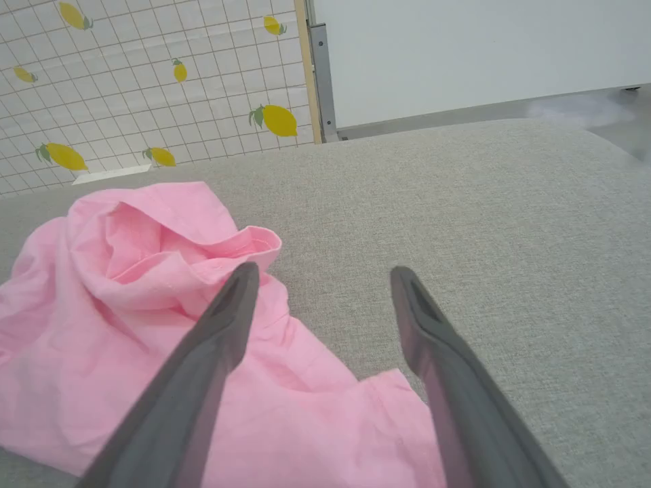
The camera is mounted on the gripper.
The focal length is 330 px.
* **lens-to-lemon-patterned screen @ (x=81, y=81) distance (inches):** 30
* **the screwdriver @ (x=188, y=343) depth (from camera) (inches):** Not in the image.
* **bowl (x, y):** Bowl not visible.
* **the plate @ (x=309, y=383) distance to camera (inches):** Not in view.
